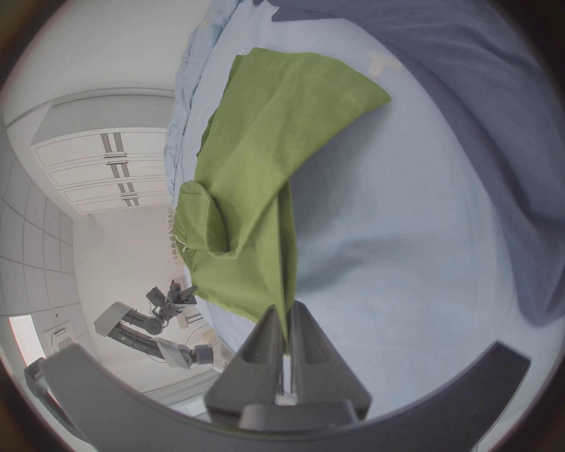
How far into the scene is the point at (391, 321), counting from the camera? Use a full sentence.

Seen from the camera, the point at (391, 321) lies at a depth of 2.9 in.

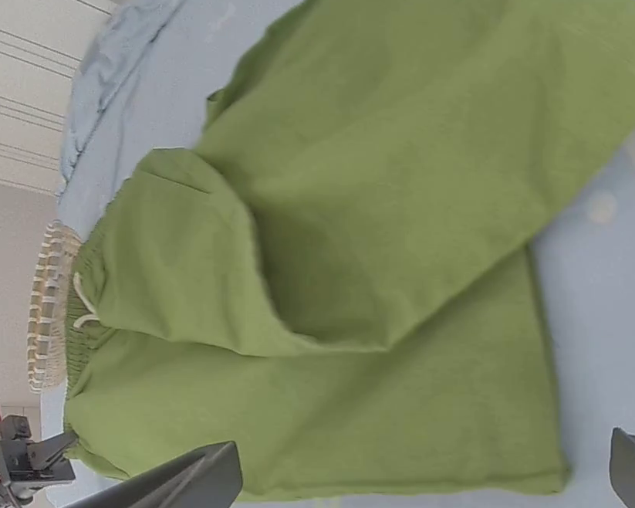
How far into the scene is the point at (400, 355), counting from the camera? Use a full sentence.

Seen from the camera, the point at (400, 355) lies at a depth of 6.1 in.

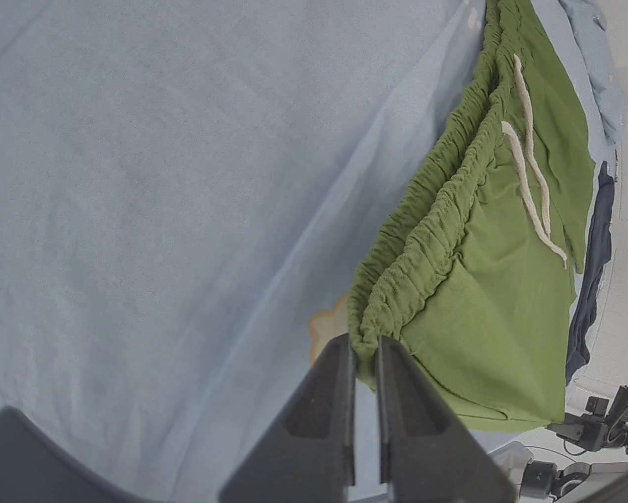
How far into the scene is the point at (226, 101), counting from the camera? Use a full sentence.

Seen from the camera, the point at (226, 101) lies at a depth of 3.4 in.

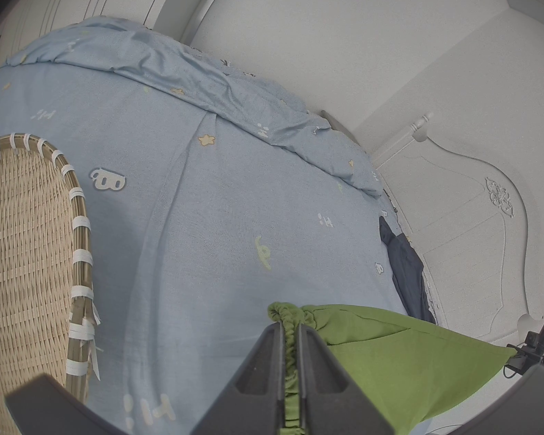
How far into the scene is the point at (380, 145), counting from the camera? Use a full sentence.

Seen from the camera, the point at (380, 145) lies at a depth of 47.7 in.

